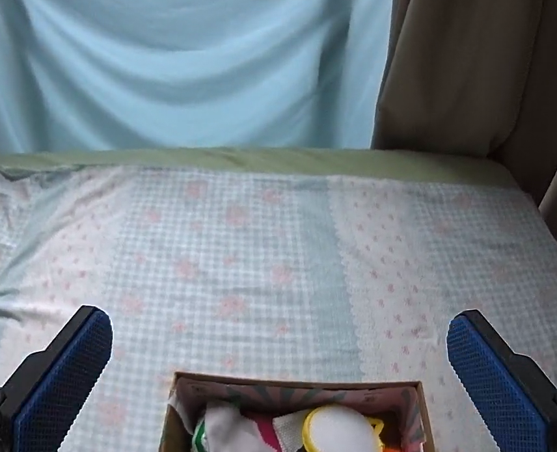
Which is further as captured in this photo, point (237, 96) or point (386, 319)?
point (237, 96)

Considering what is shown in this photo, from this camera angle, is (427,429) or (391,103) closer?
(427,429)

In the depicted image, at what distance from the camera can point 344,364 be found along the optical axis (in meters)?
0.59

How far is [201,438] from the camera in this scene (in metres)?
0.44

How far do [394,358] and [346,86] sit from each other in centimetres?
79.3

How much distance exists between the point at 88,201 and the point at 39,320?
30.3cm

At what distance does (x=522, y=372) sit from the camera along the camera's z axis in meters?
0.08

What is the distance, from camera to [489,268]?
28.49 inches

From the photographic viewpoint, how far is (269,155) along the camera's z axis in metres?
0.95

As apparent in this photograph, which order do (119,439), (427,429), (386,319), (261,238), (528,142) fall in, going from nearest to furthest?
(427,429), (119,439), (386,319), (261,238), (528,142)

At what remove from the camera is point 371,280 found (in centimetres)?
70.4

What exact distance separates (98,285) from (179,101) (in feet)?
2.09

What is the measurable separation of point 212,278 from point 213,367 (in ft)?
0.56

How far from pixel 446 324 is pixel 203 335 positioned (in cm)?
40.9

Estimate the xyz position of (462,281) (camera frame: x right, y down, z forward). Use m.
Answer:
(0.350, 0.110, 0.705)

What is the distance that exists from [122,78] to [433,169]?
88.3cm

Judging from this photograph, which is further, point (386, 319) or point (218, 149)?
point (218, 149)

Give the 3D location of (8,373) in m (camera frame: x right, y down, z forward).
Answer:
(-0.441, 0.251, 0.515)

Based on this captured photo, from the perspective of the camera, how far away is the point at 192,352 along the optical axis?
0.59 m

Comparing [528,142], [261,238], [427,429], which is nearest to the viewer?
[427,429]

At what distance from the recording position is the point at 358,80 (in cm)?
108.6

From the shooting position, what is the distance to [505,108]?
865 mm

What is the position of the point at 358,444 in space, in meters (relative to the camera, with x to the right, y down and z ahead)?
(0.096, 0.270, 0.433)
